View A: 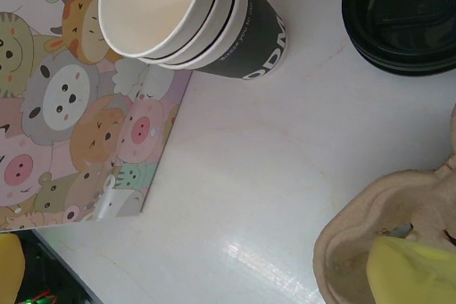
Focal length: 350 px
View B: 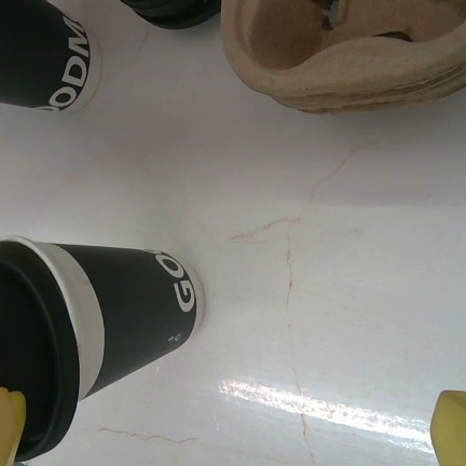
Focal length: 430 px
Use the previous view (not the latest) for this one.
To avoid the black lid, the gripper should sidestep left.
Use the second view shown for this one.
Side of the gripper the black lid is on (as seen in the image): left
